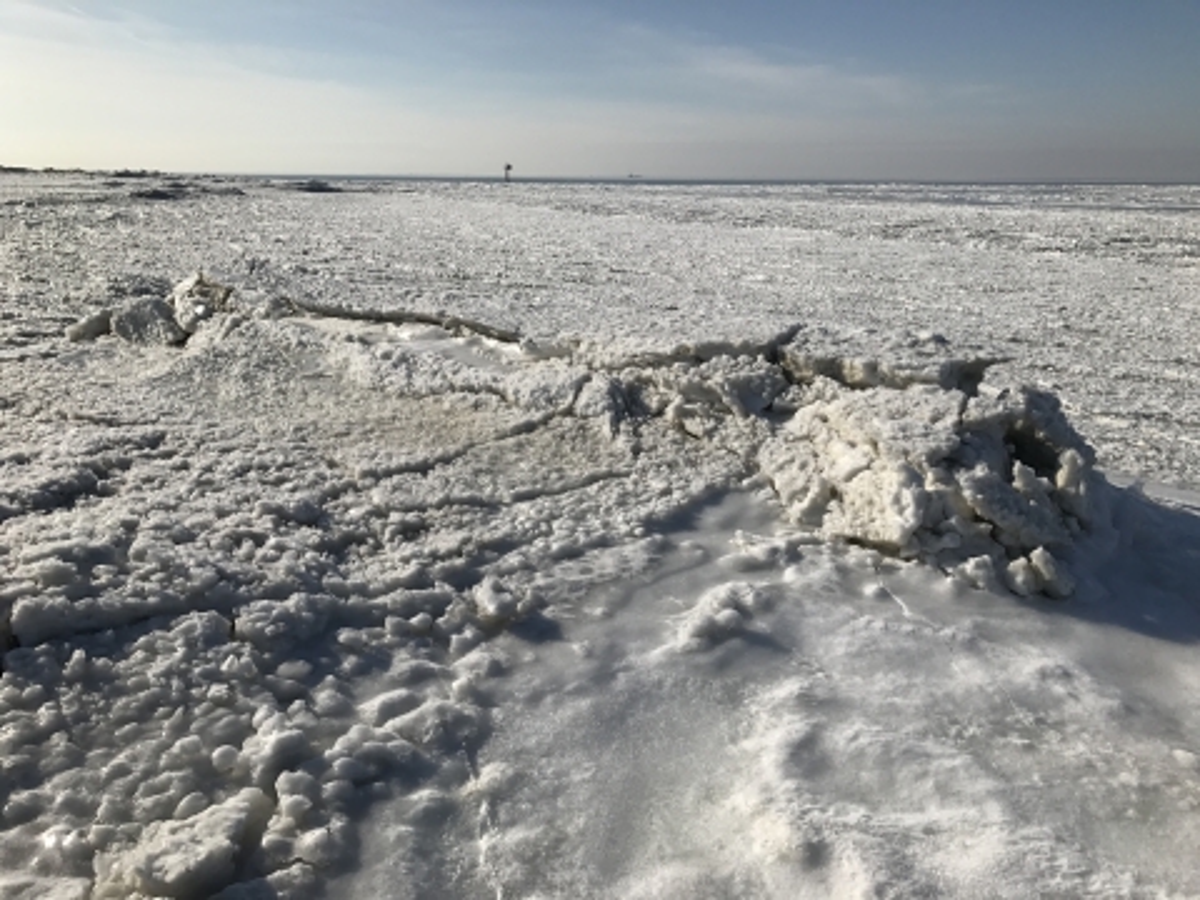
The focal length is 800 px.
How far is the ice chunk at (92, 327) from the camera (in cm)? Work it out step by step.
Endpoints: (65, 335), (112, 314)
Physical size ≈ 30.9 cm
Size in the image = √((112 - 65)² + (335 - 314)²) = 51 px
Distance = focal length · physical size / size in the image = 800 · 30.9 / 51 = 484.7 cm
